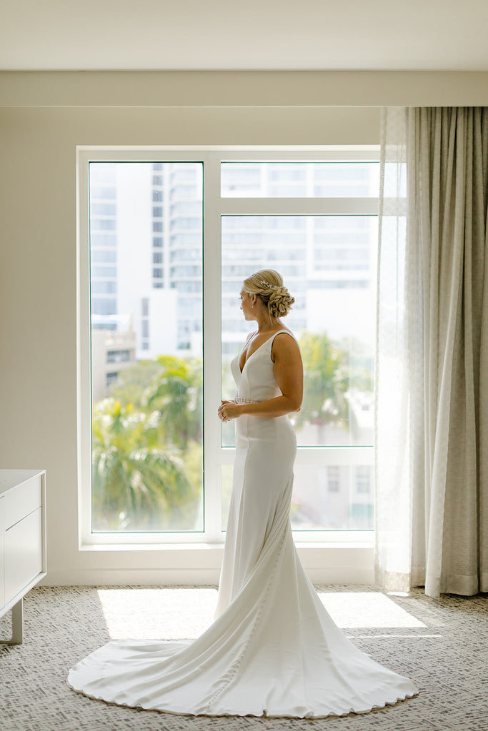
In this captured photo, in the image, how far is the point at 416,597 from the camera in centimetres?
382

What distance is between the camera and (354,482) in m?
4.28

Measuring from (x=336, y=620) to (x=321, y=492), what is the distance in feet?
3.17

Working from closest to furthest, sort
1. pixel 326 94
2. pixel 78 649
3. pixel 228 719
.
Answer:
pixel 228 719, pixel 78 649, pixel 326 94

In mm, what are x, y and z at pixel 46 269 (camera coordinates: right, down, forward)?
(-1204, -587, 4004)

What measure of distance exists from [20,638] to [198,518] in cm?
139

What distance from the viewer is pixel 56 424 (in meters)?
4.02

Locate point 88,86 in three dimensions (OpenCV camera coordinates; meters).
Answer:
(-0.86, -1.55, 3.63)

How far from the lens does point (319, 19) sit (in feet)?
9.91

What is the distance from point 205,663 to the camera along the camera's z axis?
8.46 feet

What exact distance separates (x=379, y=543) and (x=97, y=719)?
81.4 inches

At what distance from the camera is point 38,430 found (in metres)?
4.02

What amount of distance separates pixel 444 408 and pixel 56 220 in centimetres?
257

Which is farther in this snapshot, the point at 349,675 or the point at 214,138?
the point at 214,138

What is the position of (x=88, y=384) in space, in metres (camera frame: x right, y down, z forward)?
(-0.99, 0.12, 4.18)

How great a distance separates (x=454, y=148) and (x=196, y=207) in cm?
161

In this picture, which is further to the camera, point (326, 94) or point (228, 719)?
point (326, 94)

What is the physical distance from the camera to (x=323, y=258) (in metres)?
4.26

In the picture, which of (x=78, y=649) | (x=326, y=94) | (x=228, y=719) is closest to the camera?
(x=228, y=719)

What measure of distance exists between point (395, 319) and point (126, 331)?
1.70 m

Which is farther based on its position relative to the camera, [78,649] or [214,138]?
[214,138]

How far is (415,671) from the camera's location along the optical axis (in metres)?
2.84

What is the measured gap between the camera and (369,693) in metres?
2.53
